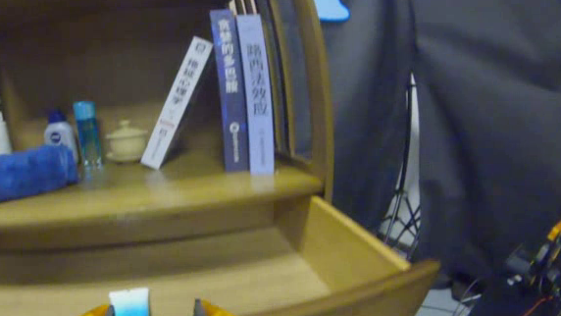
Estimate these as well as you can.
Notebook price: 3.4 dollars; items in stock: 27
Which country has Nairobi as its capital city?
Nairobi is the capital of Kenya.
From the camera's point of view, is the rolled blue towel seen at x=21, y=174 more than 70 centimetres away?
No.
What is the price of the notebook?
3.4 dollars
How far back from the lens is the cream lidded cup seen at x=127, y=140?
50.9 centimetres.
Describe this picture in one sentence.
A slightly blurry view of wooden furniture with an open drawer below a shelf that holds books, bottles and other small items, with dark fabric hanging to the right.
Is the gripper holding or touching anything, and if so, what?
A small white and pale blue object appears to be between its orange-tipped fingers.
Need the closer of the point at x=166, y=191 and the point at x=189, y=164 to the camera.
The point at x=166, y=191.
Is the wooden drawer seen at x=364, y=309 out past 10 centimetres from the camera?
Yes.
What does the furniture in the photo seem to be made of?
It seems to be made of wood.
